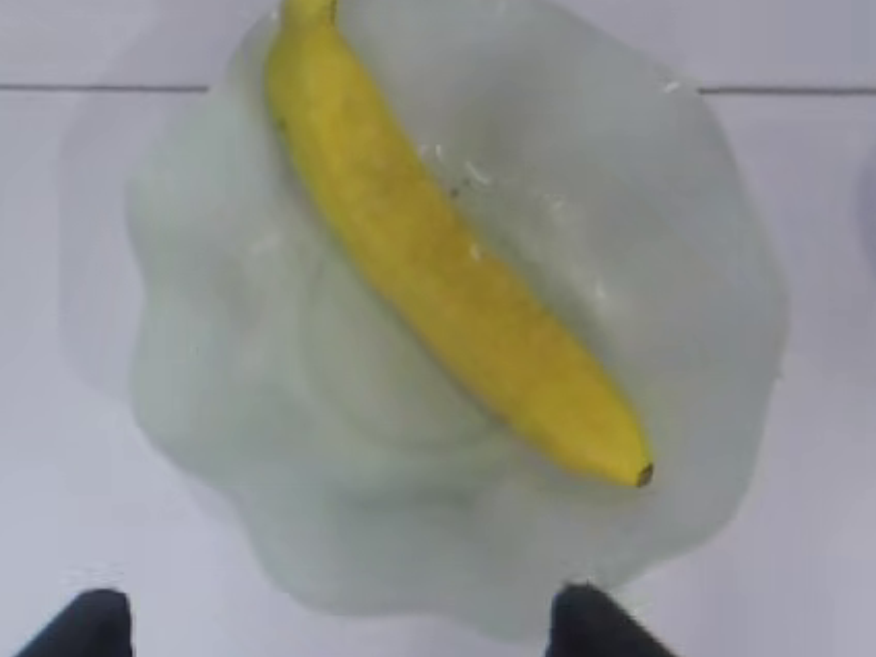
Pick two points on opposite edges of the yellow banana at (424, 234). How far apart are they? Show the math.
True size ≈ 18.2 cm
Opposite edges: (279, 24), (591, 476)
Size in pixels = sqrt((591 - 279)^2 + (476 - 24)^2) = 549 px
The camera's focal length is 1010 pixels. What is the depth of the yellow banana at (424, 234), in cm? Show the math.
Depth = focal length * true size / size in pixels = 1010 * 18.2 / 549 = 33.5 cm
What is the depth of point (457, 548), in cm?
35.2
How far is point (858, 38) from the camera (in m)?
0.394
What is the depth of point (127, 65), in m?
0.361
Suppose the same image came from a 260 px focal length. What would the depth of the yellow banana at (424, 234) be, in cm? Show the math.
Depth = focal length * true size / size in pixels = 260 * 18.2 / 549 = 8.6 cm
